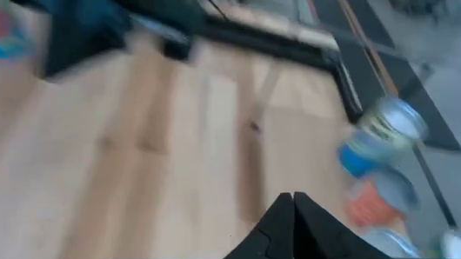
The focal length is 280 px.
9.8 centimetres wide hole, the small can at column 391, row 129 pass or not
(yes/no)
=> Yes.
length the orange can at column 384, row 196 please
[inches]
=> It measures roughly 3.3 inches.
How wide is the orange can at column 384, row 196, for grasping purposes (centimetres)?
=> Probably around 6.0 centimetres.
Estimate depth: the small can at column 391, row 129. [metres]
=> 0.333 metres or so.
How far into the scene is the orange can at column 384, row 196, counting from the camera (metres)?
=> Roughly 0.315 metres.
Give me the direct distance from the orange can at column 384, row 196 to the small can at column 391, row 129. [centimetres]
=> I get 8.2 centimetres.
